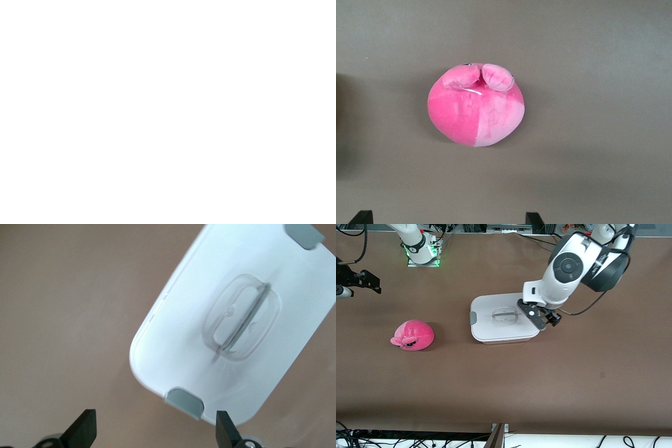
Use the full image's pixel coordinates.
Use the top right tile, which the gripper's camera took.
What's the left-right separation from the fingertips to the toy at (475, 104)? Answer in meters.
0.025 m to the right.

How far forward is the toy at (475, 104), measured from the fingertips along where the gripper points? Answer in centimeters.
~28.6 cm.

